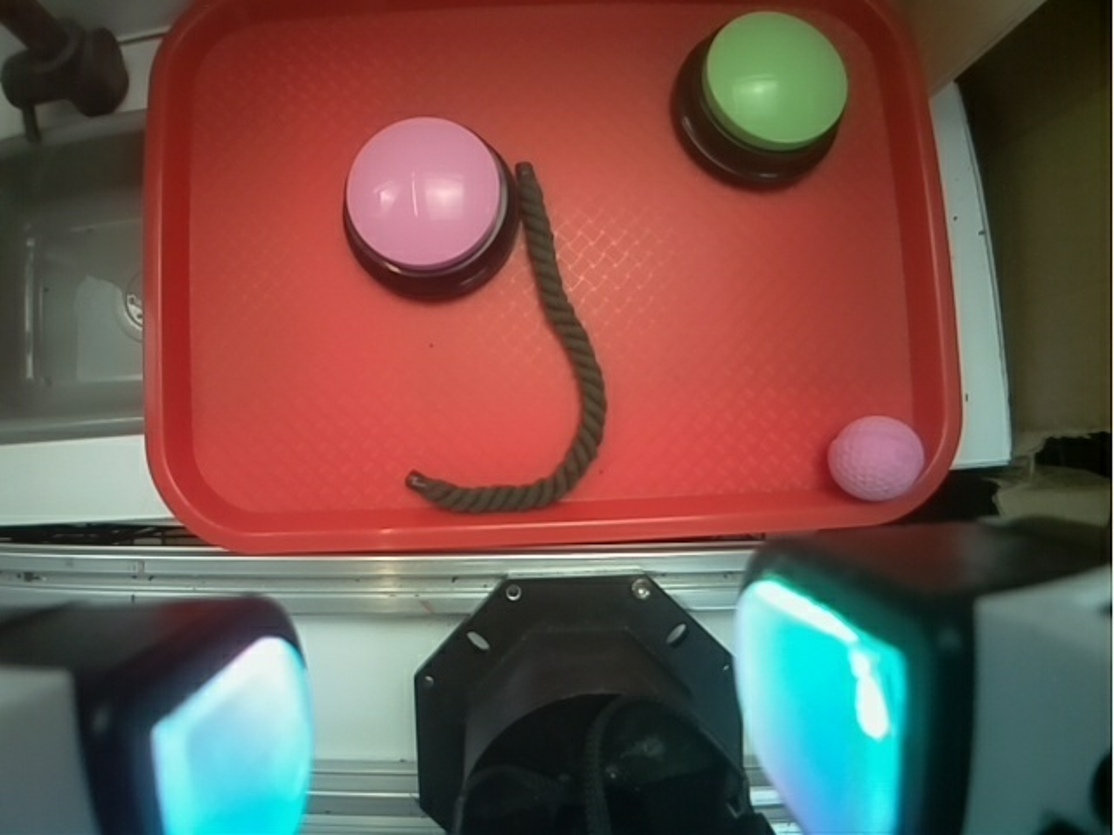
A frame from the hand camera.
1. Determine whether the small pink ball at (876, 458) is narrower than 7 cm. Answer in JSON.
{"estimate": true}
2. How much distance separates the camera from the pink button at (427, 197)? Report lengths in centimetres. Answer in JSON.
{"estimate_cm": 26.2}
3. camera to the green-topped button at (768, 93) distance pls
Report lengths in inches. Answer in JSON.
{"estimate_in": 10.3}
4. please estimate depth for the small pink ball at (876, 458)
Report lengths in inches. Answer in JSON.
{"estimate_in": 10.2}
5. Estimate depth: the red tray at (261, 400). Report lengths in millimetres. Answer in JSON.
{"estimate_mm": 292}
